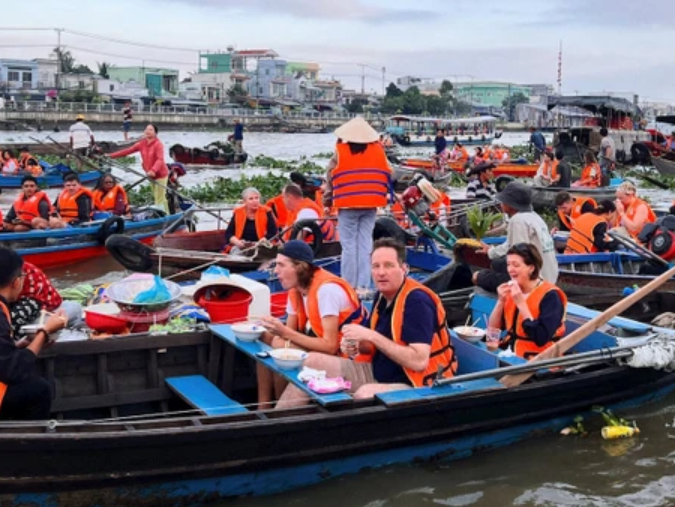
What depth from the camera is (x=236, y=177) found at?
105 feet

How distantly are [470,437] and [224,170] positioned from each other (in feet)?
101

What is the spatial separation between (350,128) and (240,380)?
11.5 feet

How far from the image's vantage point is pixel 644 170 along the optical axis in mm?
36423

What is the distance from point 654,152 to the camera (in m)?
36.7

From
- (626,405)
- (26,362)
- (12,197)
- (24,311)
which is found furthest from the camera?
(12,197)

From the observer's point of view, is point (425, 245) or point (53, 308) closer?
point (53, 308)

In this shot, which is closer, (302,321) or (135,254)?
(302,321)

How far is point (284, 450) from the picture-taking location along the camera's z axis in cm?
580

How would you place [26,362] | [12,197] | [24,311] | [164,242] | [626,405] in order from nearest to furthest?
[26,362] → [24,311] → [626,405] → [164,242] → [12,197]

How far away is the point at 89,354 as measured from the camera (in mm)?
6514

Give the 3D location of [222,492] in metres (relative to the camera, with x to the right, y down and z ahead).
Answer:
(-0.78, 1.62, 5.82)

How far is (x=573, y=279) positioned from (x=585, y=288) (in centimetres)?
19

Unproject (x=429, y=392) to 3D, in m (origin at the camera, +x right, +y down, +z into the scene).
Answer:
(0.67, 0.99, 6.11)

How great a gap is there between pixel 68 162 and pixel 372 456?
2626 cm

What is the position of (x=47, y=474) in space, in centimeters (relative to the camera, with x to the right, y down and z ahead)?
(-175, 132, 514)

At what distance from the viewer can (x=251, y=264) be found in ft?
36.9

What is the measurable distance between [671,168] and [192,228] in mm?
25607

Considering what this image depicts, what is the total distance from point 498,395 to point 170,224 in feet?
30.8

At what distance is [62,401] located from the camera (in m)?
6.41

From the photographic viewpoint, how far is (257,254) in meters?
11.5

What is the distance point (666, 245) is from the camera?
10.7 meters

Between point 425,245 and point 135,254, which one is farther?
point 425,245
